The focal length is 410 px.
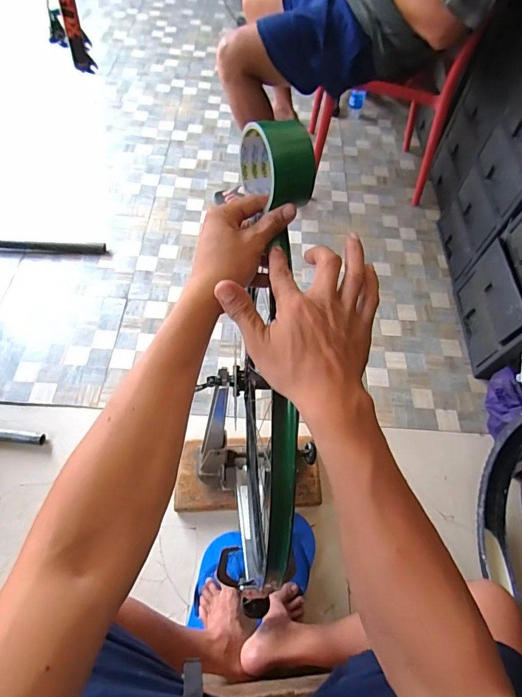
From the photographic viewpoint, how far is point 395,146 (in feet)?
6.454

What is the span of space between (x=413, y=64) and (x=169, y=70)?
4.760 ft

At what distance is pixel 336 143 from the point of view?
1.944m

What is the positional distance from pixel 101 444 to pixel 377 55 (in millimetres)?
1478

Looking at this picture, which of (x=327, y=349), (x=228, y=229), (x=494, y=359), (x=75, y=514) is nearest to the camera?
(x=75, y=514)

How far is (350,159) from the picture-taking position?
1893mm

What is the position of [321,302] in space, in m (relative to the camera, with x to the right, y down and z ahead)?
(0.053, -0.040, 0.359)

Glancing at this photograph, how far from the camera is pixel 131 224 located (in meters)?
1.592

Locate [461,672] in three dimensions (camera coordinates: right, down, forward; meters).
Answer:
(0.132, 0.214, 0.271)

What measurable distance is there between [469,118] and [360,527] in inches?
68.95

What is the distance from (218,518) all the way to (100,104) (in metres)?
1.995

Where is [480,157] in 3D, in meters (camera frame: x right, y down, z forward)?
(0.754, -0.656, 1.410)

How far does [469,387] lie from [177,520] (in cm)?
97.2

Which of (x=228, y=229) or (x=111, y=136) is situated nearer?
(x=228, y=229)

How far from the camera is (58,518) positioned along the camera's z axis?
275mm

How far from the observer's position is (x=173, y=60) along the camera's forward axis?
2.265m

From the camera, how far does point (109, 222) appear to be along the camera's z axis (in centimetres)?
163.8

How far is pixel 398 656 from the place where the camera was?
0.295 m

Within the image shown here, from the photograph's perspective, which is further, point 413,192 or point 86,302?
point 413,192

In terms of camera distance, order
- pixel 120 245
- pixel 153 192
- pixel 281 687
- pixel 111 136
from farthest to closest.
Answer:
pixel 111 136 > pixel 153 192 > pixel 120 245 > pixel 281 687

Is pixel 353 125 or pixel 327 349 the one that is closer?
pixel 327 349

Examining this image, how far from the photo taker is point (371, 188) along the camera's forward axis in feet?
5.888

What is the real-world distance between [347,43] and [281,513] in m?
1.414
